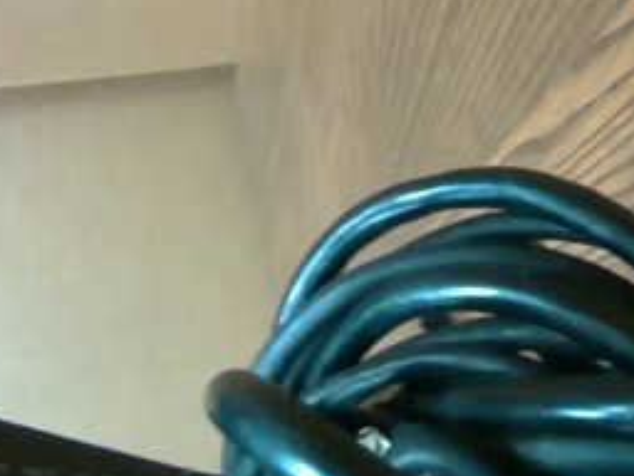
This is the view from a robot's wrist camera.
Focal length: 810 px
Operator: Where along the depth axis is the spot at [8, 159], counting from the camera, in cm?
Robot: Roughly 90.8 cm from the viewpoint.
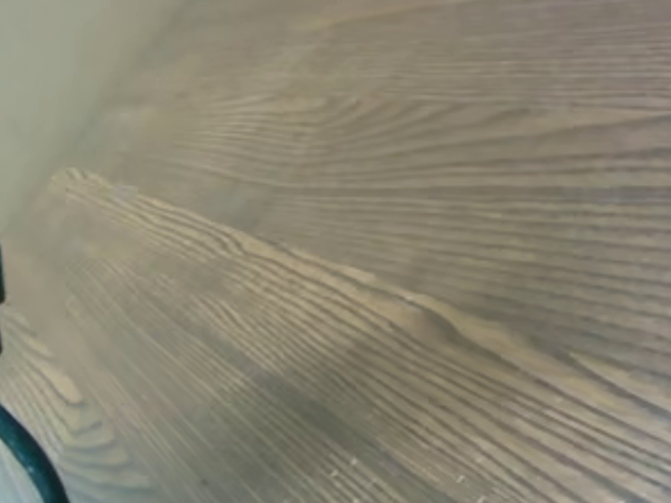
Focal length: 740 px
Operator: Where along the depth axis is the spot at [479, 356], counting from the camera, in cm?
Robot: Roughly 32.6 cm from the viewpoint.
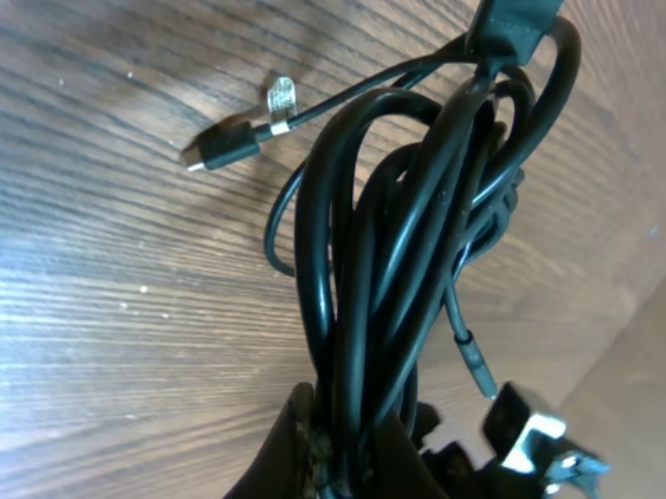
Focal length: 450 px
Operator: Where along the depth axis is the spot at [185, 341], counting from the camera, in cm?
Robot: Roughly 22.0 cm from the viewpoint.
